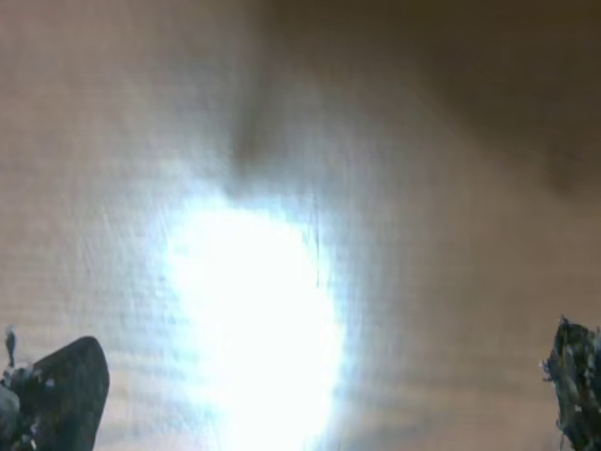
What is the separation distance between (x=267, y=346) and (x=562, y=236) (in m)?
0.108

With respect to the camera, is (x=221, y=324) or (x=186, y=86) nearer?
(x=186, y=86)

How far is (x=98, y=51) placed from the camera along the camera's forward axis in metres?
0.131

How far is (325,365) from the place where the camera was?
0.545ft

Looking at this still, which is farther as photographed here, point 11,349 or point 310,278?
point 11,349

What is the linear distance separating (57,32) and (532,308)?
17.4 centimetres

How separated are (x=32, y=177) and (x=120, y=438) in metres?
0.114

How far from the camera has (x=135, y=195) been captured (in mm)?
148

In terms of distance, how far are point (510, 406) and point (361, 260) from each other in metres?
0.084

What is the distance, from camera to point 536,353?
0.511ft

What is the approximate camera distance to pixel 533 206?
0.136 m

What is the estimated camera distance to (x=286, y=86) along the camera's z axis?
0.130 metres

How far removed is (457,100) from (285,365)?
0.364ft

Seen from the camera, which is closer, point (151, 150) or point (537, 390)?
point (151, 150)

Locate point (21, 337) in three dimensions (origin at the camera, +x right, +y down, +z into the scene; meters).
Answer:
(-0.108, 0.043, 0.174)

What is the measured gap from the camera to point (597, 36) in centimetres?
11.7

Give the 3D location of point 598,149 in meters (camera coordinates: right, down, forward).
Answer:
(0.089, -0.023, 0.128)

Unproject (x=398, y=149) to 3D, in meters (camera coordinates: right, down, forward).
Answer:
(0.030, -0.023, 0.134)

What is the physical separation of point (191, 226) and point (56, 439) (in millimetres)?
77

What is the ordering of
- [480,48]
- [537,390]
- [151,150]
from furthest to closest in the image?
[537,390], [151,150], [480,48]

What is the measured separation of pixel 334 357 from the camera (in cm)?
16.4

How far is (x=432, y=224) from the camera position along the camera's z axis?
0.142 m

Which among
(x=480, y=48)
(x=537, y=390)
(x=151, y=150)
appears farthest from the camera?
(x=537, y=390)
